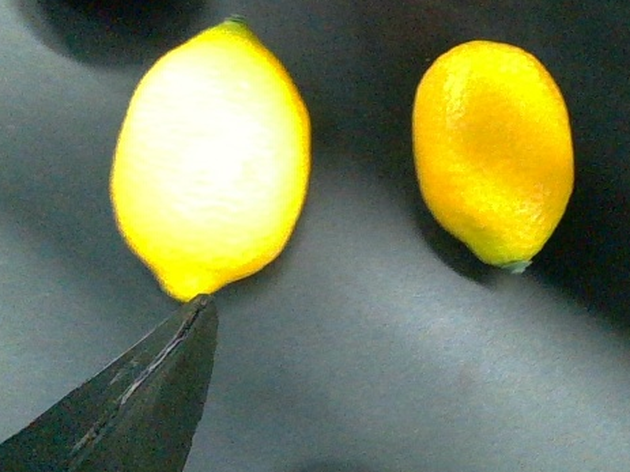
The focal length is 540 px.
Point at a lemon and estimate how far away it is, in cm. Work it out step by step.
Location: (212, 154)
Opposite edges: (153, 65), (268, 261)
Apparent size = √((268 − 153)² + (261 − 65)²) = 227 px
Physical size ≈ 7.1 cm
Depth = focal length × physical size ÷ apparent size = 540 × 7.1 ÷ 227 = 16.9 cm
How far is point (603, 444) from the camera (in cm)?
18.8
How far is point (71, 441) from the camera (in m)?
0.06
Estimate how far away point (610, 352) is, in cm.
19.8
